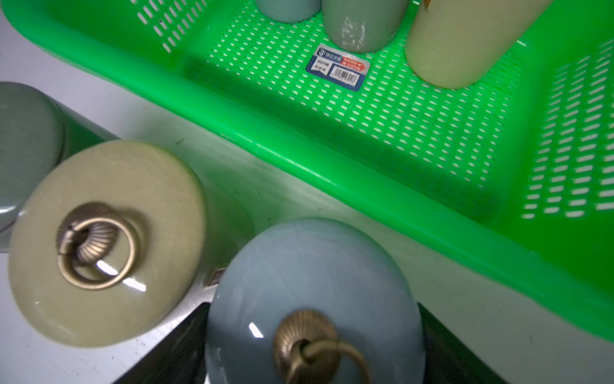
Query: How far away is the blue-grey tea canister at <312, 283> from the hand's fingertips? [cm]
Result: Looks like 3.4 cm.
